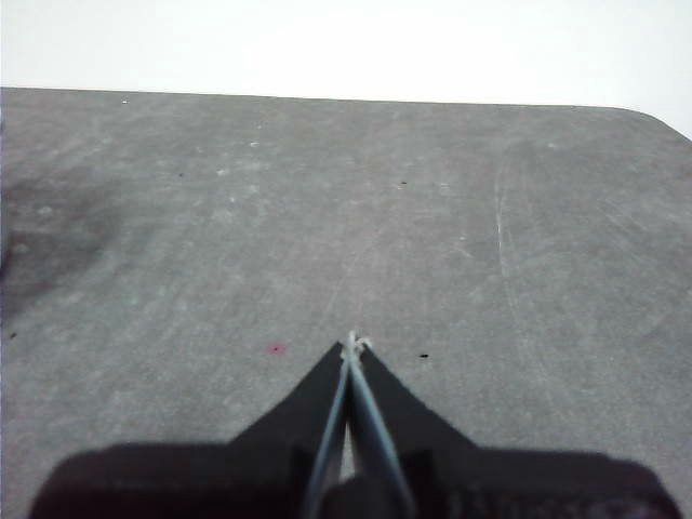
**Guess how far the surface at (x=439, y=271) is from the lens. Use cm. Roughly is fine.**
Around 36 centimeters.

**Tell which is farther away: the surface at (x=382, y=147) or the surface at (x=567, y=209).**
The surface at (x=382, y=147) is the more distant one.

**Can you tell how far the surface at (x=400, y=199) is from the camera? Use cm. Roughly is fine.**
It's roughly 46 centimeters from the lens.

